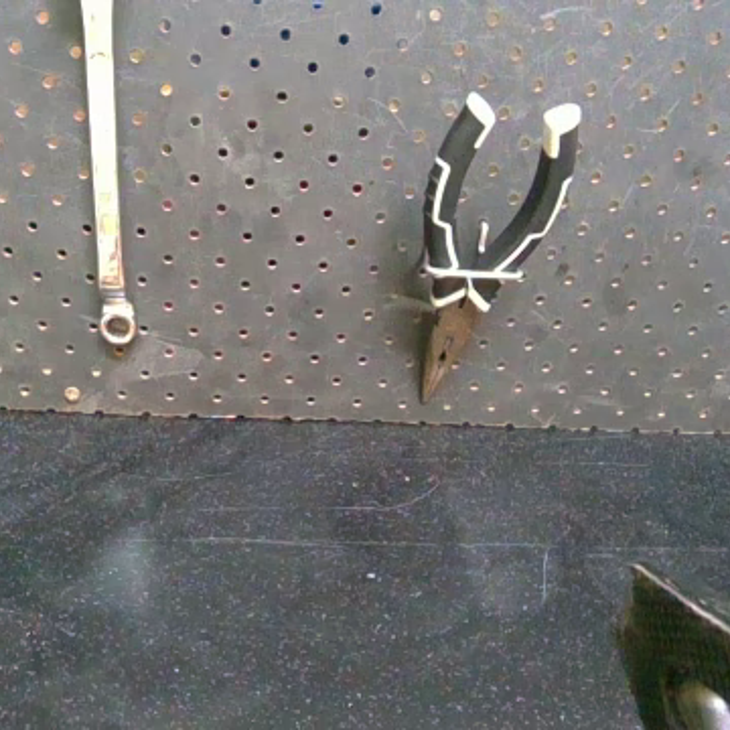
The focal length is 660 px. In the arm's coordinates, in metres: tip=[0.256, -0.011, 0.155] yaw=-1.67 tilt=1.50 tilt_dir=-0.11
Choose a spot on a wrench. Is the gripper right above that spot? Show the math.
Wrench: pixel (118, 325)
Where the gripper would land: below the picture
Error right in the picture ≈ -0.096 m
Error up in the picture ≈ 0.240 m
Picture right, in the arm's axes = (cos(yaw), sin(yaw)) = (cos(-1.67), sin(-1.67)) = (-0.099, -0.995)
Picture up, in the arm's axes = (-sin(yaw), cos(yaw)) = (0.995, -0.099)
Move = error right × picture right + error up × picture up = -0.096 × (-0.099, -0.995) + 0.240 × (0.995, -0.099) = (0.248, 0.072) m
Target = tip + move = (0.256, -0.011) + (0.248, 0.072) = (0.504, 0.061) m
Length of the move = √(0.248² + 0.072²) = 0.258 m
Lined up (within 0.02 m)? 0.258 ≥ 0.02, so no
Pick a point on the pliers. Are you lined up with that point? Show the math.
Pliers: pixel (469, 293)
Where the gripper would land: below the picture
Error right in the picture ≈ 0.075 m
Error up in the picture ≈ 0.223 m
Picture right, in the arm's axes = (cos(yaw), sin(yaw)) = (cos(-1.67), sin(-1.67)) = (-0.099, -0.995)
Picture up, in the arm's axes = (-sin(yaw), cos(yaw)) = (0.995, -0.099)
Move = error right × picture right + error up × picture up = 0.075 × (-0.099, -0.995) + 0.223 × (0.995, -0.099) = (0.214, -0.097) m
Target = tip + move = (0.256, -0.011) + (0.214, -0.097) = (0.470, -0.108) m
Length of the move = √(0.214² + (-0.097)²) = 0.235 m
Lined up (within 0.02 m)? 0.235 ≥ 0.02, so no
